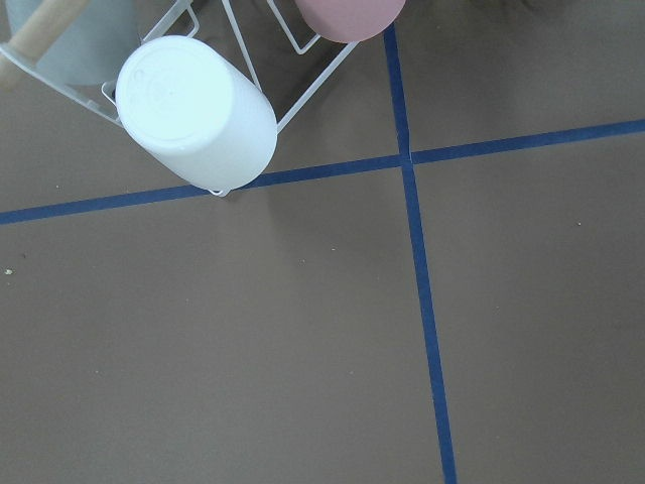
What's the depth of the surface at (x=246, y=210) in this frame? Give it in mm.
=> 384 millimetres.
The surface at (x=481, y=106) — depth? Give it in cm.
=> 37.2 centimetres.
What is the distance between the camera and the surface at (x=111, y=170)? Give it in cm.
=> 39.2 centimetres.
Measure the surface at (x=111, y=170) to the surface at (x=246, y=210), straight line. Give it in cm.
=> 11.9 centimetres.
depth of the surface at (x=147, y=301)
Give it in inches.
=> 15.3 inches.
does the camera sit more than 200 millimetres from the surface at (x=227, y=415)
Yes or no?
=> Yes.
